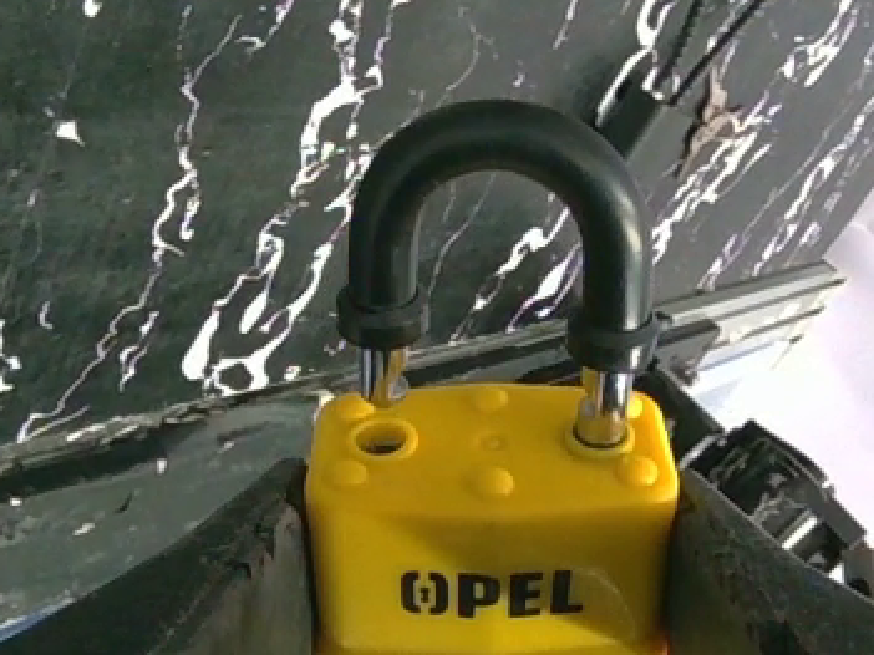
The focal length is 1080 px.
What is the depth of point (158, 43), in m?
0.226
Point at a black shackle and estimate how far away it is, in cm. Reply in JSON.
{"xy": [491, 133], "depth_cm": 10.9}
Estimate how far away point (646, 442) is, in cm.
12.9
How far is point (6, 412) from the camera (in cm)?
27.1
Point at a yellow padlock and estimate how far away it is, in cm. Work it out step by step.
Position in the image: (491, 491)
Edge pixels: (324, 409), (656, 409)
Size in pixels = 656 − 324 = 332 px
Actual size ≈ 4.0 cm
Distance from the camera = focal length × actual size ÷ size in pixels = 1080 × 4.0 ÷ 332 = 13.0 cm
